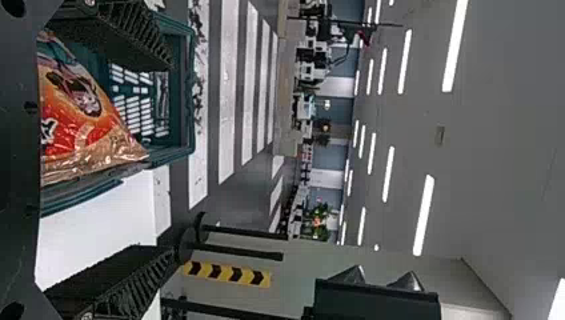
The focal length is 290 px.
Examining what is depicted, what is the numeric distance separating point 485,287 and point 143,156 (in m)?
3.13

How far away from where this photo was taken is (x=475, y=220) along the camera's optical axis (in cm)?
284.2

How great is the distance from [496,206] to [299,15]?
5561 mm

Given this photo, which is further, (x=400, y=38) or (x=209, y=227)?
(x=400, y=38)

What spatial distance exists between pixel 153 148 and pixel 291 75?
7.28 m

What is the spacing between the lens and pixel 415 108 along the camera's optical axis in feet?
16.74

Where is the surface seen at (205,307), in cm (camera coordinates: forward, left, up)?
(171.5, 45.8, -88.9)

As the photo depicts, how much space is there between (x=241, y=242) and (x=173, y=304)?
1.47m

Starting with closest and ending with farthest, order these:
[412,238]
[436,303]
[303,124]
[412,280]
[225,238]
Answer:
[436,303]
[412,280]
[225,238]
[412,238]
[303,124]

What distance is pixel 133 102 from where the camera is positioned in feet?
1.62

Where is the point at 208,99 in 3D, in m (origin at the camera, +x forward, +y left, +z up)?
(2.793, 0.716, 0.574)

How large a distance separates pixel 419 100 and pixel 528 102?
2.74 metres

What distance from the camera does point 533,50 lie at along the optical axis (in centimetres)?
227.1

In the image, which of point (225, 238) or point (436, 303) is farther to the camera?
point (225, 238)

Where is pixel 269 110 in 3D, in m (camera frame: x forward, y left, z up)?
(5.940, 0.263, 0.998)

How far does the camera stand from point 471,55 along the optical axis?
3253 mm

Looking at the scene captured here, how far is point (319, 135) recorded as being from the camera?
12.65 meters

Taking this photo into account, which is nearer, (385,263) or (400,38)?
(385,263)

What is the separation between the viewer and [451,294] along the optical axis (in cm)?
241.3

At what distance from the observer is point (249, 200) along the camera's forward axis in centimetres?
494.2

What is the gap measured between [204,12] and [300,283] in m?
2.49

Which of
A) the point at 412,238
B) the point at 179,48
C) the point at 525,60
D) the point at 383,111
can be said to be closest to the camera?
the point at 179,48

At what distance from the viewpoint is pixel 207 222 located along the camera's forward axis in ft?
10.01
